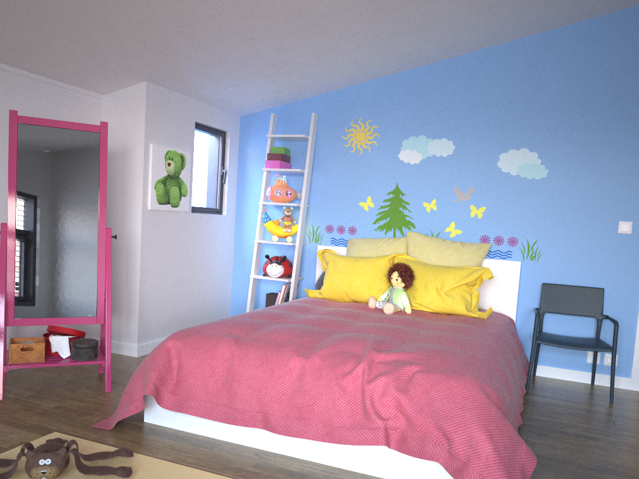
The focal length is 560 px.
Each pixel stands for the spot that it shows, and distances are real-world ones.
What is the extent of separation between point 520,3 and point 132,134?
2571 millimetres

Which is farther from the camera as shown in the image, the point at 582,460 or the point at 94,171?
the point at 94,171

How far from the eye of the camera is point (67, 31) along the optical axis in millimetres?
2921

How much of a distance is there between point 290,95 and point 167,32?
1527 millimetres

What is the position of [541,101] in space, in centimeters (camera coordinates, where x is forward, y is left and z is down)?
(396, -154, -96)

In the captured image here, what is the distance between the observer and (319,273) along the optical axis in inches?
177

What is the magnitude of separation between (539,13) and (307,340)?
2.60 m

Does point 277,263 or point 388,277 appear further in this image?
point 277,263

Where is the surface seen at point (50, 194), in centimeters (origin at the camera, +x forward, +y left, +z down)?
(307, 146, -24)

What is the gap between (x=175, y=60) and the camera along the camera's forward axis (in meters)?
3.48

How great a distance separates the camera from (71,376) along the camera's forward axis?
10.7 ft

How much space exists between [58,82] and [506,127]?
2.99 m

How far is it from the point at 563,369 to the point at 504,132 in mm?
1726

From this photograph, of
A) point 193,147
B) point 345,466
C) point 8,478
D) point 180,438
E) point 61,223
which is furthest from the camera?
point 193,147

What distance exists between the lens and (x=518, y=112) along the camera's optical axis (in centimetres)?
402

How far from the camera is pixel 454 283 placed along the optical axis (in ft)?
11.5

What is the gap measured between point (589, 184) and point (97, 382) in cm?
340

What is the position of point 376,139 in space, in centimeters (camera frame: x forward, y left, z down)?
(441, -44, -78)

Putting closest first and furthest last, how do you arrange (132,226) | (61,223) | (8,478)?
(8,478) < (61,223) < (132,226)

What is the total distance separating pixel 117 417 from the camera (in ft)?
8.39

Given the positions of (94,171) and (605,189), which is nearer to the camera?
(94,171)

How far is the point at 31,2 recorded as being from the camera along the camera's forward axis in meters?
2.60

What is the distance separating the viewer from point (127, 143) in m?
3.81
